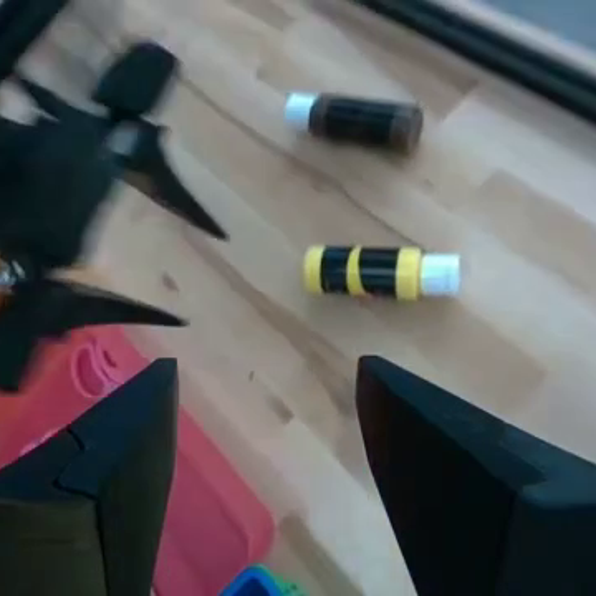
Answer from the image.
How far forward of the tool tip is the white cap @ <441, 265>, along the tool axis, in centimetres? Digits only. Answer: 22.5
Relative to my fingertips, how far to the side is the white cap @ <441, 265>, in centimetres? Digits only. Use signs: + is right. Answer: +12.2
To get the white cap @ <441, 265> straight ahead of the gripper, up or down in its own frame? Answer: down
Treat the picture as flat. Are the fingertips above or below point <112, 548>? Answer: above
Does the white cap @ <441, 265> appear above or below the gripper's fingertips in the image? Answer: above
